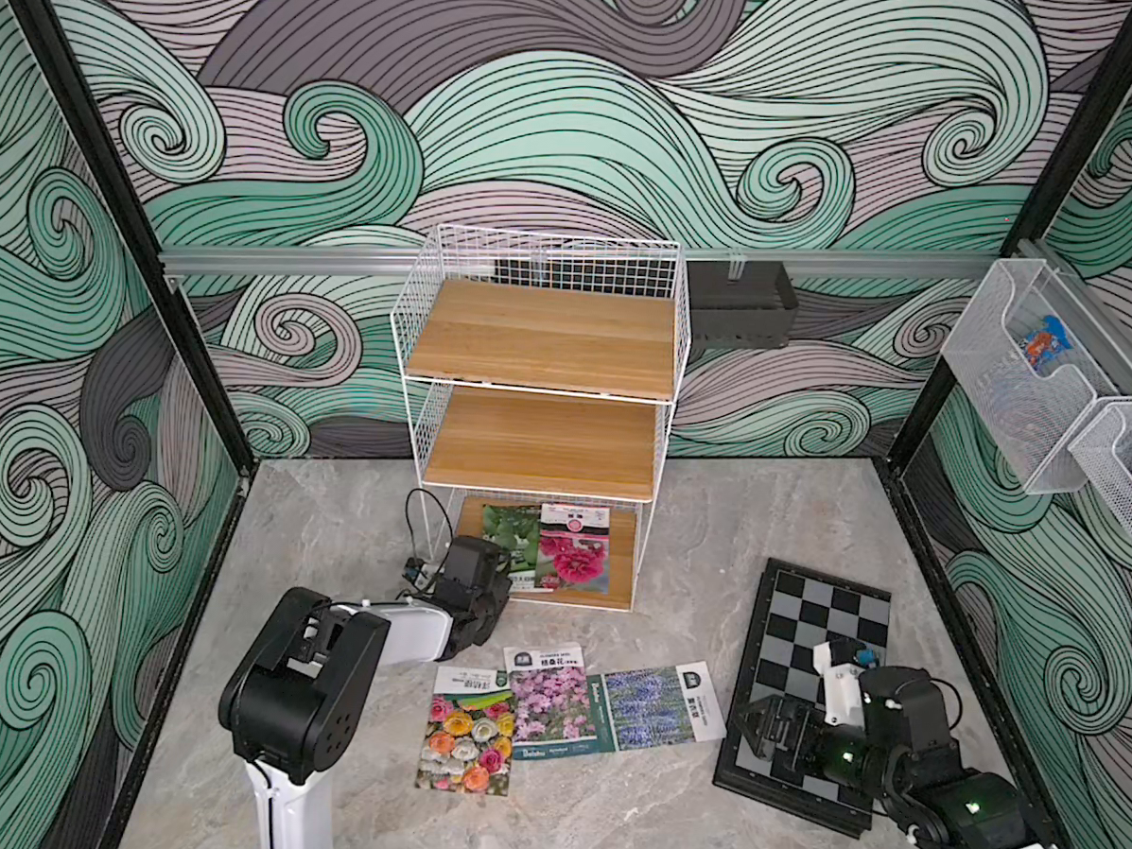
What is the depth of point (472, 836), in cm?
83.3
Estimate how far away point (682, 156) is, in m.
0.880
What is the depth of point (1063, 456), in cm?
76.2
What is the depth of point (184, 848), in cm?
82.1
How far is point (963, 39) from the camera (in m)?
0.774
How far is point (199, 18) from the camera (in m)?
0.775
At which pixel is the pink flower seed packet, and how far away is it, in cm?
(560, 709), 92.9 cm
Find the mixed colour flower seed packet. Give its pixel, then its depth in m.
(466, 748), 0.897 m
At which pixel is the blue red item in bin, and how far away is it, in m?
(1041, 346), 0.852 m
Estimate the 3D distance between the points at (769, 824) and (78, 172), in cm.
116.1
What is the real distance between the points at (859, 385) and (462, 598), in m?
0.790
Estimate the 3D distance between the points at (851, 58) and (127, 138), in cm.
88.5
